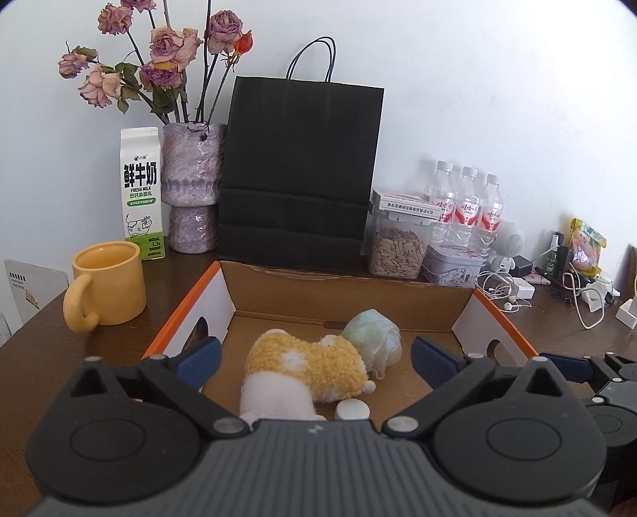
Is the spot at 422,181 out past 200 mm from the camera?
Yes.
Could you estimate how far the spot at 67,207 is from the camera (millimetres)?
~580 mm.
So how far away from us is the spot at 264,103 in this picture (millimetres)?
~429 mm.
